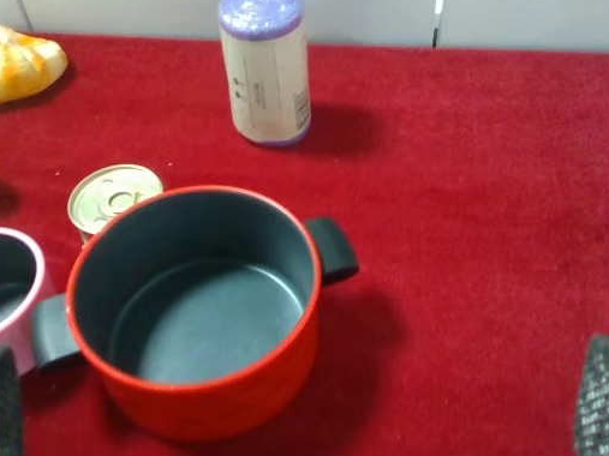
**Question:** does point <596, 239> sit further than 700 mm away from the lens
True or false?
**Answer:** false

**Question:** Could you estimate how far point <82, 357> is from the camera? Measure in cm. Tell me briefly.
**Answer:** Point <82, 357> has a depth from the camera of 39.7 cm.

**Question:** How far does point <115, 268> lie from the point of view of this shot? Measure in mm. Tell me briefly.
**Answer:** Point <115, 268> sits 456 mm from the camera.

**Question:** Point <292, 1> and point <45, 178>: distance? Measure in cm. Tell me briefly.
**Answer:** Taking depth into account, point <292, 1> and point <45, 178> are 23.7 cm apart.

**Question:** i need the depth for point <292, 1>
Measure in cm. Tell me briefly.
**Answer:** The estimated depth of point <292, 1> from the camera is 51.4 cm.

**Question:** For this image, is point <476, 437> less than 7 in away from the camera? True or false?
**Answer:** false

